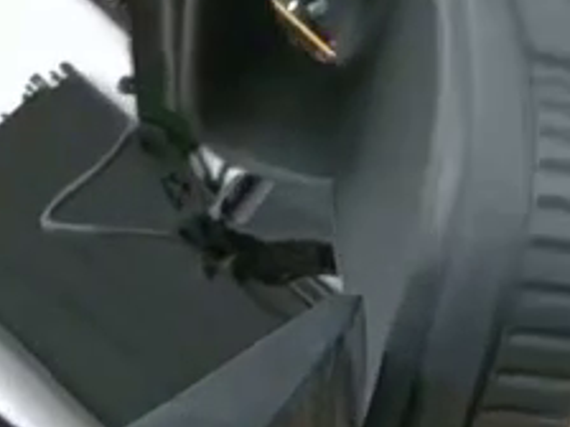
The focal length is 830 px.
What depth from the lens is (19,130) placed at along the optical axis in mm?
3449

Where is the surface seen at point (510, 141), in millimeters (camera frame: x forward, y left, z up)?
(105, -30, 10)

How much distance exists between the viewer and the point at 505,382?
10.3cm

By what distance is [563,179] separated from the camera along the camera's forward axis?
10.3cm

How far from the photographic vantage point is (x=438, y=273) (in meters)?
0.105

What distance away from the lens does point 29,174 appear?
3374 mm

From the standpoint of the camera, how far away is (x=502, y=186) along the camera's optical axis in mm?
103

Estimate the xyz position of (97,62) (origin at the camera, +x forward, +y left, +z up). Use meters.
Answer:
(3.736, 0.760, 0.647)

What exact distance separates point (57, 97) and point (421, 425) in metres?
3.605

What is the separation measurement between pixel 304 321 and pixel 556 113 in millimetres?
44

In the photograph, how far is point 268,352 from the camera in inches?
3.45

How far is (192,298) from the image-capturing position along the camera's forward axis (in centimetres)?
340.3

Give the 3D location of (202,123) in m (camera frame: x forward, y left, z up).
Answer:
(0.223, 0.020, 0.024)

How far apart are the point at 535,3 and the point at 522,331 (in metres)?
0.049

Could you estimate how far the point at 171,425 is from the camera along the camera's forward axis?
0.236 feet
